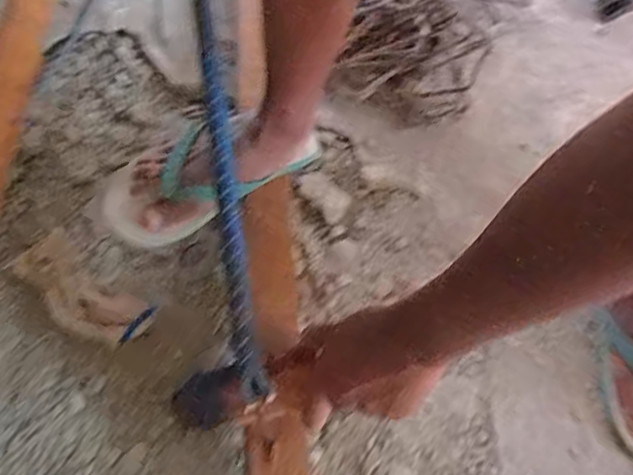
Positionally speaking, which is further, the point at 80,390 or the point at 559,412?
the point at 559,412

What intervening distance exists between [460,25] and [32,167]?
24.94 inches

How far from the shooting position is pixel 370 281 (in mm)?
717

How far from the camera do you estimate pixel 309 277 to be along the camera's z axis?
0.71 metres

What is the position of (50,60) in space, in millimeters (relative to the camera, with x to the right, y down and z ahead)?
(-369, -246, 760)

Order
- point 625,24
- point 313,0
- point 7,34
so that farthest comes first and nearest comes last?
point 625,24 → point 7,34 → point 313,0

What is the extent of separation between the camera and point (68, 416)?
1.893 feet

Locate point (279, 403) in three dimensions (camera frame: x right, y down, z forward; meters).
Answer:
(-0.034, 0.143, 0.517)

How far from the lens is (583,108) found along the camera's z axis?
0.91 meters

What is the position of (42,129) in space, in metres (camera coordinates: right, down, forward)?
(-0.362, -0.142, 0.728)

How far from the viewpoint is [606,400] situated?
0.67 meters

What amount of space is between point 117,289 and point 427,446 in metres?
0.37

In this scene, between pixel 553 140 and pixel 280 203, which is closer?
pixel 280 203

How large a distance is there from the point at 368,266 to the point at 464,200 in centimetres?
16.2

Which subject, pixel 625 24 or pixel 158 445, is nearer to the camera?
pixel 158 445

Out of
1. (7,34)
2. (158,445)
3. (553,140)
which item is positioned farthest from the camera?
(553,140)

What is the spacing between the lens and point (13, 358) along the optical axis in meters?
0.59

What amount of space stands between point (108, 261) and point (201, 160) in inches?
6.81

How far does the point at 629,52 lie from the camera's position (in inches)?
40.12

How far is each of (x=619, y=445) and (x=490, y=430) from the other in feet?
0.43

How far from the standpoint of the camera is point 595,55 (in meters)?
0.98

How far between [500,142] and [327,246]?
310 millimetres

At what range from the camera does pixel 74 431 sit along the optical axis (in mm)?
573
